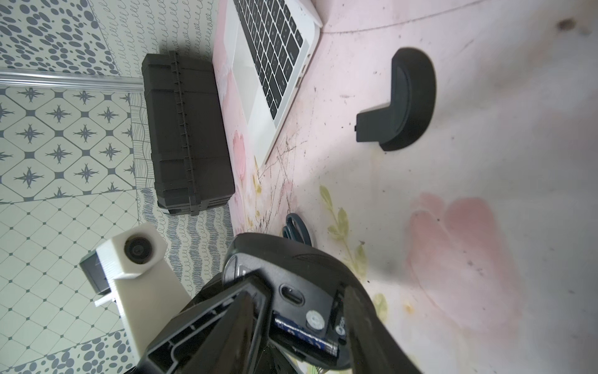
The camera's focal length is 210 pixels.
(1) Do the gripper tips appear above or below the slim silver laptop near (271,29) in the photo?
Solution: below
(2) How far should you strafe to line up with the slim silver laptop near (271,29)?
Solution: left: 3.2 centimetres
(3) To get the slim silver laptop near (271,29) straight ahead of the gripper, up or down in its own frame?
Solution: up
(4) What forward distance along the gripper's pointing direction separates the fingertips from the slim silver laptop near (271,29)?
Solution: 23.8 centimetres
